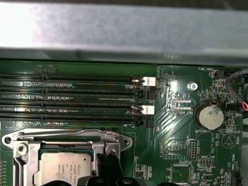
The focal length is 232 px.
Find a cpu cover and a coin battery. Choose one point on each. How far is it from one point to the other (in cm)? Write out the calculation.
Cpu cover: pixel (67, 137), depth ≈ 18.1 cm
Coin battery: pixel (211, 115), depth ≈ 18.1 cm
Gap in the image plane ≈ 11.5 cm
Depth gap = 18.1 - 18.1 = 0.0 cm
Straight-line distance = sqrt(gap in the image plane^2 + depth gap^2) = sqrt(11.5^2 + 0.0^2) = 11.5 cm
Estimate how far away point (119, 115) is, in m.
0.182
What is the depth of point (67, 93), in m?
0.181
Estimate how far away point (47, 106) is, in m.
0.181
